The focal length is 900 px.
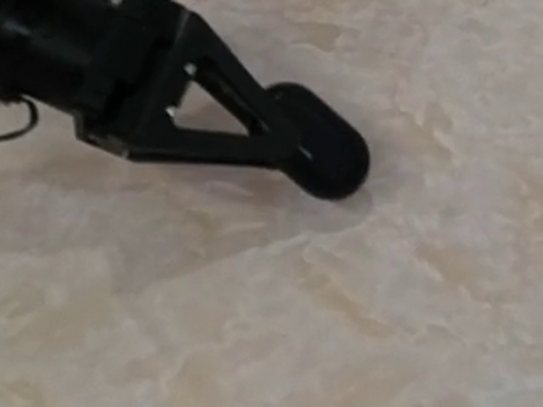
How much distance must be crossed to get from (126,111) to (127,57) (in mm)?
25

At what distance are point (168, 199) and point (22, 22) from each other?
13.4 centimetres

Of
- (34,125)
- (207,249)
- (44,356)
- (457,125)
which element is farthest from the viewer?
(34,125)

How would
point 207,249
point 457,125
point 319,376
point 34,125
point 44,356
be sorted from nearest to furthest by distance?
point 319,376
point 44,356
point 207,249
point 457,125
point 34,125

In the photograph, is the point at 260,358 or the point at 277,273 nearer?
the point at 260,358

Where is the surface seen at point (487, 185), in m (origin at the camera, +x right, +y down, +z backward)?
(0.113, -0.010, -0.463)

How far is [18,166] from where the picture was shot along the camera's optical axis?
52.2 cm

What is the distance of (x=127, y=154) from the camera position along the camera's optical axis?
41.5 centimetres

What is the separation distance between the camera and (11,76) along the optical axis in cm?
40.1

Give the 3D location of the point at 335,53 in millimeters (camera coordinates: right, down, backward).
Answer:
(40, -93, -557)

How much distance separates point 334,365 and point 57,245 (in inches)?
6.62

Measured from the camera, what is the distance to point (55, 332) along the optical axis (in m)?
0.431

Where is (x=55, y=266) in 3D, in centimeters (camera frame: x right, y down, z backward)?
(-11.3, 3.3, -46.2)

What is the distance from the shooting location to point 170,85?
1.309 feet

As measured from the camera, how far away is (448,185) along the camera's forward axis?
466 mm

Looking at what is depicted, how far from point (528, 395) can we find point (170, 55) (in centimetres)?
21.7

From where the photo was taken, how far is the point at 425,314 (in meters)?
0.411

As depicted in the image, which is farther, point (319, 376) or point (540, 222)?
point (540, 222)

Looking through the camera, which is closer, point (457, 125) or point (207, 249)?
point (207, 249)

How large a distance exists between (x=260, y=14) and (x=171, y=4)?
20.5cm

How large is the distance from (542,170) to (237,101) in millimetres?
167

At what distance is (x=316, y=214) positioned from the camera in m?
0.464

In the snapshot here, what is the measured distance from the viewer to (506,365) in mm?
385
